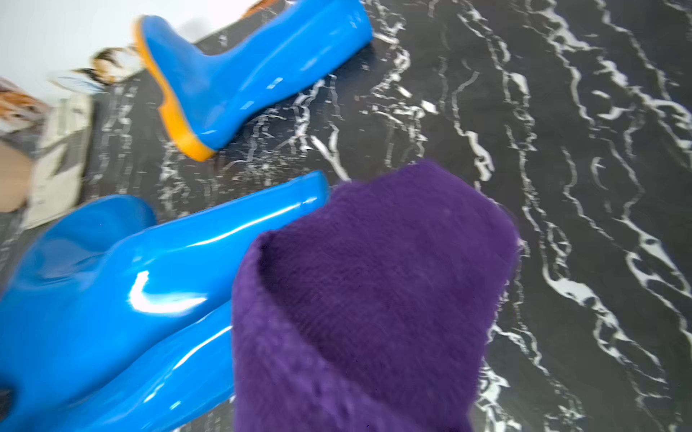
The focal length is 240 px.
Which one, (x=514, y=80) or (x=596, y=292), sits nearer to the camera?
(x=596, y=292)

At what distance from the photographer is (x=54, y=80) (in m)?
0.494

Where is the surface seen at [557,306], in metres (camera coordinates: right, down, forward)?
(0.175, 0.065, 0.191)

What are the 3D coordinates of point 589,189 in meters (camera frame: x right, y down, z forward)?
(0.214, -0.023, 0.205)

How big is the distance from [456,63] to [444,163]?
0.116 m

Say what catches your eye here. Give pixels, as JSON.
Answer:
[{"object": "fuzzy purple cloth", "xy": [373, 298]}]

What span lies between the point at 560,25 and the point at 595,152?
13.6 centimetres

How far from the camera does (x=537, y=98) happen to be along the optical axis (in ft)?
0.773

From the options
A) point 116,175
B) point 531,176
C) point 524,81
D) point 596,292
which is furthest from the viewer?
point 116,175

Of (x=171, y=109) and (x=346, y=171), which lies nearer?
(x=346, y=171)

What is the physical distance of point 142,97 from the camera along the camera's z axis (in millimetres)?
444

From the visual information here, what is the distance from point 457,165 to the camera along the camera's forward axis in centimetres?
24.3

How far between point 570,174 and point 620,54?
12.1 centimetres

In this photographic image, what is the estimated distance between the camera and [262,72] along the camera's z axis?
0.300 metres

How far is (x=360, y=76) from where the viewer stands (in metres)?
0.307

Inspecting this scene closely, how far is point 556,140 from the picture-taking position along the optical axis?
8.72 inches

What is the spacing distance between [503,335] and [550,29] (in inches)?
11.38

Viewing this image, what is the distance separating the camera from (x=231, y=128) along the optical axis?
30.9 cm
